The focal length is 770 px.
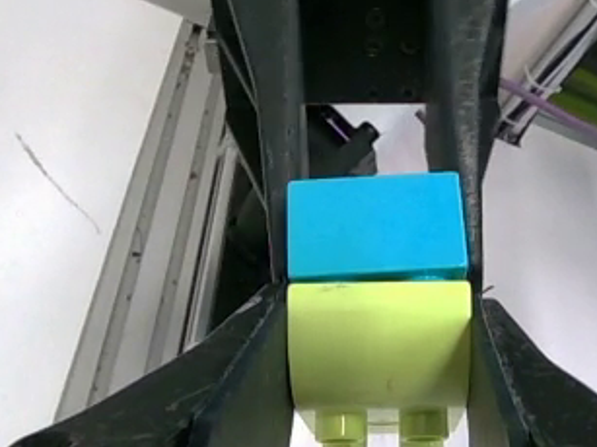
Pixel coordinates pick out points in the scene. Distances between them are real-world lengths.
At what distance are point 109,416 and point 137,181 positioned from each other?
21.13 inches

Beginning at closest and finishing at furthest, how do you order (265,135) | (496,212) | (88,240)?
(265,135) → (88,240) → (496,212)

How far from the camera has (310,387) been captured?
5.29 inches

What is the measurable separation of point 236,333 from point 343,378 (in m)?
0.024

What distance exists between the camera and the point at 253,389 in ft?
0.360

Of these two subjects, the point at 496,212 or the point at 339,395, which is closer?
the point at 339,395

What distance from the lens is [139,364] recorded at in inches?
20.70

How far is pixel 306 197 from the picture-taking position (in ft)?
0.465

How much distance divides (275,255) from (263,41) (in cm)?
4.5

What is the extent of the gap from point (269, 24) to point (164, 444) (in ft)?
0.343

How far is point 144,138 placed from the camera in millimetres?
637

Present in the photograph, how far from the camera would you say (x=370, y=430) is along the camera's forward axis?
0.146m

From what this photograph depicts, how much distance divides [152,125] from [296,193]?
529mm

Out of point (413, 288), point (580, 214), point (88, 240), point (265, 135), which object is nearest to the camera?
point (413, 288)

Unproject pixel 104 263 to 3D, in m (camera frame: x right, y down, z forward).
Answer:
(-0.133, 0.028, 0.555)

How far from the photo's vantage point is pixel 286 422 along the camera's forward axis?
13.9 cm

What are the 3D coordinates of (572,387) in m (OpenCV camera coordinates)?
(0.034, 0.021, 0.091)

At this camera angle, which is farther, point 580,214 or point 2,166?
point 580,214

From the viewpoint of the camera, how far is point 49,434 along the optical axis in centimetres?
8.2

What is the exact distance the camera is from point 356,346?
0.132 m

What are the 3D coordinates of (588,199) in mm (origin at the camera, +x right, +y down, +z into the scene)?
(327, -28, 829)

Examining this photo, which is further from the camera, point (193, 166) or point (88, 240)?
point (193, 166)

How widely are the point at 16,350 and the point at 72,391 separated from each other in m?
0.041
